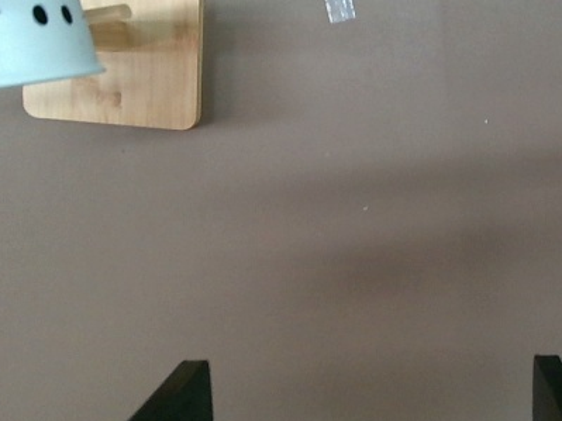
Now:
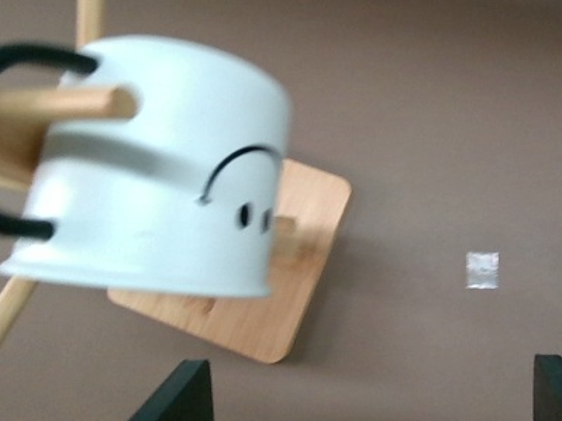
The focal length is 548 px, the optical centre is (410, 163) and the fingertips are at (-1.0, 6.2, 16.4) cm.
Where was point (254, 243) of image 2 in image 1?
[65, 33]
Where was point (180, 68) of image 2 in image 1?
out of view
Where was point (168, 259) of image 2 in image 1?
out of view
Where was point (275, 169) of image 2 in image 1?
out of view
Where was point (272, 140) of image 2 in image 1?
out of view
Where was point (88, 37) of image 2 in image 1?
out of view
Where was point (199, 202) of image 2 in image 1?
out of view
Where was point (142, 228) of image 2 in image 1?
out of view
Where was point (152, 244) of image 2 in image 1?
out of view
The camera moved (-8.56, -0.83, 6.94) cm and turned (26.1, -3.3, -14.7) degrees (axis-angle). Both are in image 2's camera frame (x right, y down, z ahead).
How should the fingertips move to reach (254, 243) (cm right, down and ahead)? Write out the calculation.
In image 1: (65, 33)
Lens distortion: small
Without the rotation = (65, 33) rotated by (-26.1, 3.3, 14.7) degrees = (128, 209)
Shift in x = 128 - 254 = -126 px
Pixels from centre = 128 - 410 = -282 px
Depth = (focal length * move right - pixels from centre * move ahead) / shift = (548 * (-8.56) - (-282) * 6.94) / (-126) = (-4690.88 - (-1957.08)) / (-126) = -2733.8 / (-126) = 21.7 cm
Right of the camera = (x - centre x) * depth / focal length = (254 - 410) * 21.7 / 548 = -6.2 cm
Down from the camera = (y - centre y) * depth / focal length = (243 - 163) * 21.7 / 548 = 3.2 cm
From the fingertips = (right, down, depth) - fingertips = (-6.2, 3.2, 21.7) - (-1.0, 6.2, 16.4) = (-5.2, -3.0, 5.3) cm
Between the fingers? no
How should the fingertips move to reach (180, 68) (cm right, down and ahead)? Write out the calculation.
In image 1: out of view, so can't triangulate
Estimated depth: about 19.1 cm
Right of the camera = (x - centre x) * depth / focal length = (180 - 410) * 19.1 / 548 = -8.0 cm
Down from the camera = (y - centre y) * depth / focal length = (68 - 163) * 19.1 / 548 = -3.3 cm
From the fingertips = (right, down, depth) - fingertips = (-8.0, -3.3, 19.1) - (-1.0, 6.2, 16.4) = (-7.0, -9.5, 2.7) cm
Between the fingers? no
